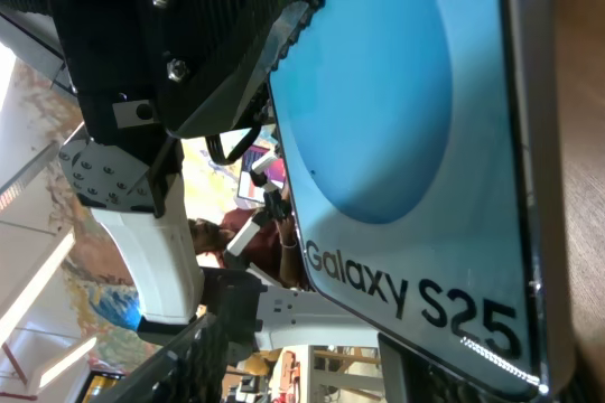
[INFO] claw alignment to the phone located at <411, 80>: 0.02 metres to the right, 0.07 metres up
